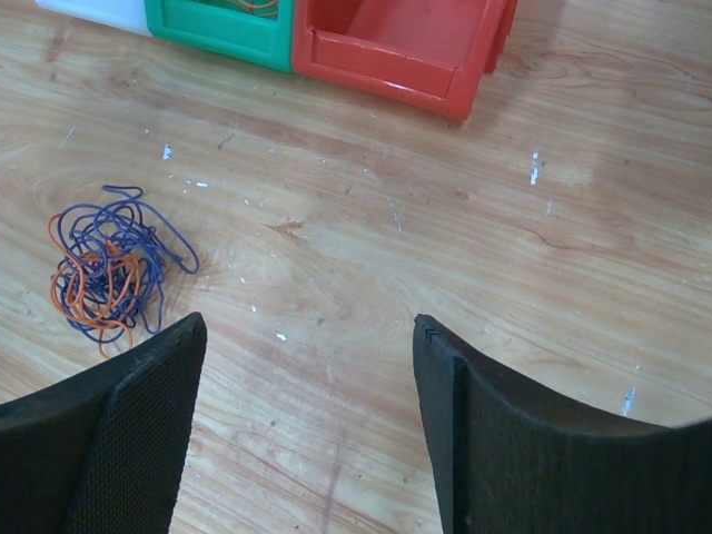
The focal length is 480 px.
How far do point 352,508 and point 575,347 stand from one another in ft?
0.490

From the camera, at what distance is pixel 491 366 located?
104 millimetres

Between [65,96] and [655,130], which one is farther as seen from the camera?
[65,96]

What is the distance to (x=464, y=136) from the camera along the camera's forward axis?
0.310m

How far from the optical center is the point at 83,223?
339 millimetres

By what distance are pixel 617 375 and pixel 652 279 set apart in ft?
0.186

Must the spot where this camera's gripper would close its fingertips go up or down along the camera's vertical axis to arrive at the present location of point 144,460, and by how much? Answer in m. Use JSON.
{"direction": "down", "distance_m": 0.021}

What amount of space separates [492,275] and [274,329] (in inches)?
5.29

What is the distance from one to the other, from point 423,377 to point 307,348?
16.2 centimetres

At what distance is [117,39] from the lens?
0.385 meters

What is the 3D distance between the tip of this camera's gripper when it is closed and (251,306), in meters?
0.160

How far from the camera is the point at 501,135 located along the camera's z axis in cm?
30.7

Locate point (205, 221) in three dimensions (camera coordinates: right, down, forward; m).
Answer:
(-0.104, -0.031, 0.323)

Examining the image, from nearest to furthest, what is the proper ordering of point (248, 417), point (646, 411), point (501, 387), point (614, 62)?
1. point (501, 387)
2. point (646, 411)
3. point (248, 417)
4. point (614, 62)

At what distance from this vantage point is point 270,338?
0.292 m

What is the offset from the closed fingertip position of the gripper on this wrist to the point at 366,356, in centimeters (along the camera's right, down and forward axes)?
(2.0, 3.4, 13.2)

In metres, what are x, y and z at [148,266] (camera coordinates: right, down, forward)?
(-0.139, 0.000, 0.313)

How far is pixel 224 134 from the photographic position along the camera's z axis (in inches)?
13.42

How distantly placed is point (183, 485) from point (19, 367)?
5.81 inches

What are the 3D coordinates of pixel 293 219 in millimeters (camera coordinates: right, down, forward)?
(-42, -31, 313)

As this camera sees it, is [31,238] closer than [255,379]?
No

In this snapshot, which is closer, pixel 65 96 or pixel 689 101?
pixel 689 101

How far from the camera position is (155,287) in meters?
0.313

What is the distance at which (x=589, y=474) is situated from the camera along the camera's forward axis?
51 mm

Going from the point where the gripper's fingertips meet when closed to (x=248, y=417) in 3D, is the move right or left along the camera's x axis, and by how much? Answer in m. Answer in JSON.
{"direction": "left", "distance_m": 0.050}

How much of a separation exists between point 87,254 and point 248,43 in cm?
17.7

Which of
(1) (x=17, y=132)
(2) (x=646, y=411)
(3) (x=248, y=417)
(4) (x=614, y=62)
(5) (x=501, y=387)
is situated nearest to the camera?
(5) (x=501, y=387)
